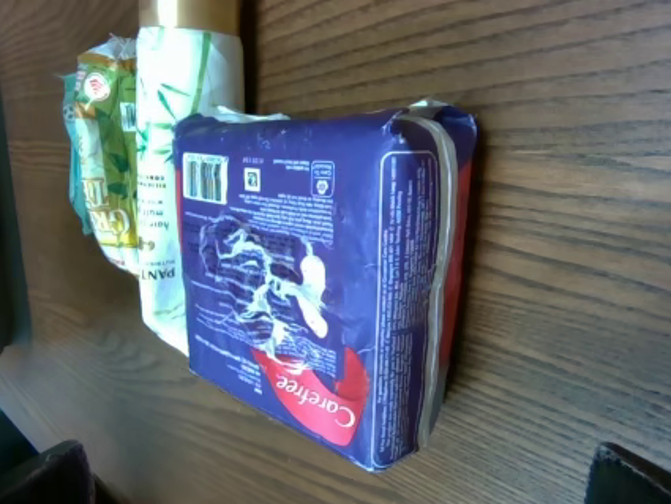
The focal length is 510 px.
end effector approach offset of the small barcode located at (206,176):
133 mm.
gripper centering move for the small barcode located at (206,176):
Left: 53 mm and up: 24 mm.
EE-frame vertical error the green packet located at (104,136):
Up: 26 mm.
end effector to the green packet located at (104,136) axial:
222 mm.
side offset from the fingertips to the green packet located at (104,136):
Left: 132 mm.
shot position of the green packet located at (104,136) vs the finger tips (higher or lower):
Higher.
